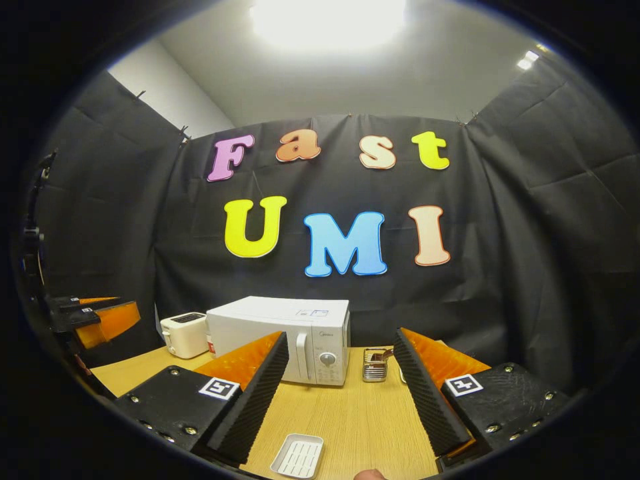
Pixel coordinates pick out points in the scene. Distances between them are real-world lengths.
Next, the distance between the spot at (364, 103) and the spot at (195, 169). Round it. Tell me briefly.
Answer:
195 cm
Next, the distance between the spot at (297, 314) and the spot at (349, 213). Round it. Tell me briefly.
Answer:
55 cm
Next, the distance between the spot at (507, 159) and the spot at (230, 250). Round it. Tell me briefly.
Answer:
145 cm
Which is further off, the spot at (349, 213) or the spot at (297, 314)? Answer in a sentence.
Answer:
The spot at (349, 213) sits farther back.
Would you say the spot at (230, 250) sits under 40 cm away from the camera? Yes or no?
Answer:
no
